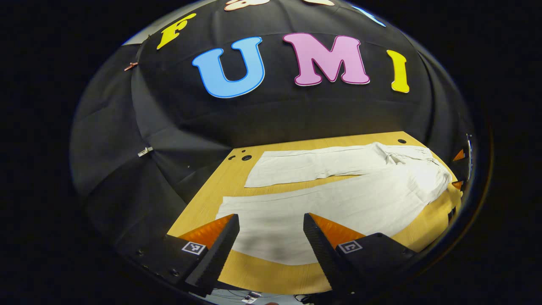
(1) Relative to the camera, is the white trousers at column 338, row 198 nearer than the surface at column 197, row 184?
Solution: yes
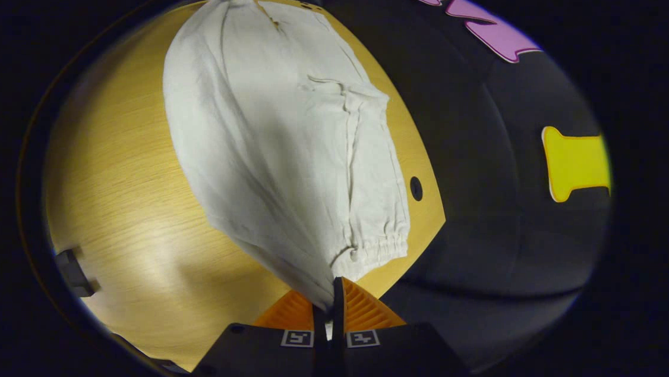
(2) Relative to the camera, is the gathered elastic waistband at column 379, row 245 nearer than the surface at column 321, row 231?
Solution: no
